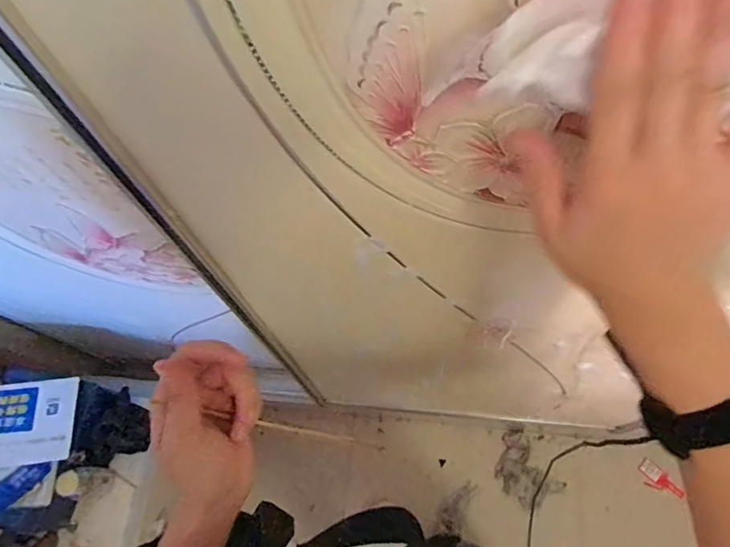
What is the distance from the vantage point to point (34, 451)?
813 millimetres

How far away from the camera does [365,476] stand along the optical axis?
1317 millimetres

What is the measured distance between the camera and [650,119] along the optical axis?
0.21 m

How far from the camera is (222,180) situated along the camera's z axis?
32.6 cm

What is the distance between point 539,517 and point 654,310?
118.9cm

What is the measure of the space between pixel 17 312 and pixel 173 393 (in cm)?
71.9

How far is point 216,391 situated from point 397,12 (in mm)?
253

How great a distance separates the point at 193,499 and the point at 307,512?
3.495 ft

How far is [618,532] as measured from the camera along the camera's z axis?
1.18m

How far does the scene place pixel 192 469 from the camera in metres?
0.32

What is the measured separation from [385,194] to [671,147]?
0.569 ft

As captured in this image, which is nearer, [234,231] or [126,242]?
[234,231]

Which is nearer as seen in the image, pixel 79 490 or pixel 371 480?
pixel 79 490

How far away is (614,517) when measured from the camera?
120.0cm

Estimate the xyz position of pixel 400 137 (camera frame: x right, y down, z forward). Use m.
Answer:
(0.020, -0.076, 0.273)

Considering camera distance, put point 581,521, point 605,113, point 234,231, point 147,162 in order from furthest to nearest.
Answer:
1. point 581,521
2. point 234,231
3. point 147,162
4. point 605,113

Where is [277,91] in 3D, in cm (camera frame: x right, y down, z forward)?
(-4.4, -9.3, 25.1)

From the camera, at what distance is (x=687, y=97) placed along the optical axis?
0.20m

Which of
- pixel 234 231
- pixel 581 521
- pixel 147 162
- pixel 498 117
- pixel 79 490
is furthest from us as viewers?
pixel 581 521

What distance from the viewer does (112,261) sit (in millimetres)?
633

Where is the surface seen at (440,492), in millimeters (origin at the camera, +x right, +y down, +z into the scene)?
(202, 579, 1299)

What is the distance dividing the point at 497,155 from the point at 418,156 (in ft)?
0.15

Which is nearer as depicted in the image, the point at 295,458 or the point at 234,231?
the point at 234,231
